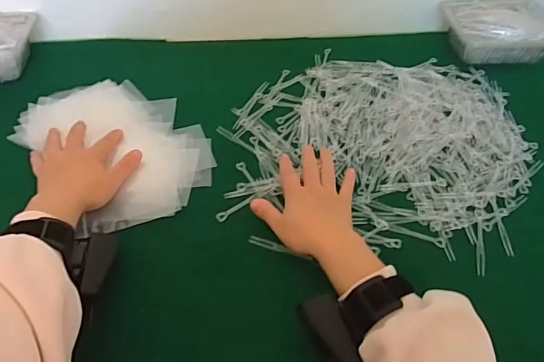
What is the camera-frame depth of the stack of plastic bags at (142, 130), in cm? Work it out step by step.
Edge pixels: (71, 89), (172, 216)
Actual span across the view: about 20.8 cm
Span in pixels = sqrt((172 - 71)^2 + (216 - 89)^2) = 162 px
Focal length: about 440 px
Depth = focal length * actual span / span in pixels = 440 * 20.8 / 162 = 56.5 cm
